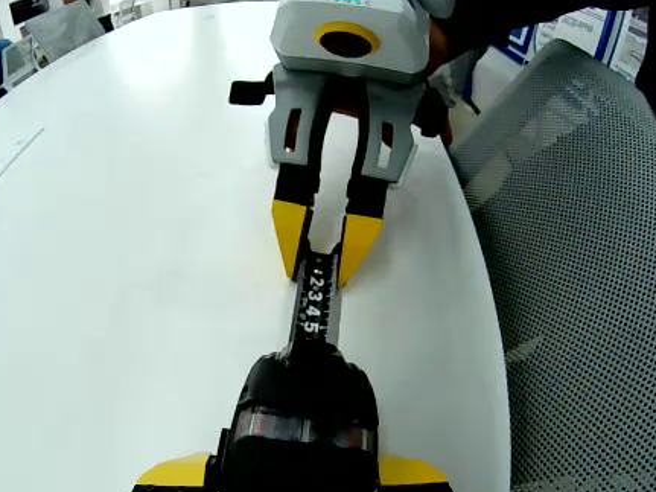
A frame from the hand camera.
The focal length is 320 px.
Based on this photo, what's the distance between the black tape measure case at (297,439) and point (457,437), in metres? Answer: 0.130
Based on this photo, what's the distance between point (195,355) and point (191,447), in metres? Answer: 0.053
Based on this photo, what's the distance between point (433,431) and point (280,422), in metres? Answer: 0.121
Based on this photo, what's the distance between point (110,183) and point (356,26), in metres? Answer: 0.262
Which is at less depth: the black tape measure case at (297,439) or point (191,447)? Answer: black tape measure case at (297,439)
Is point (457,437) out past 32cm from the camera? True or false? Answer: False.
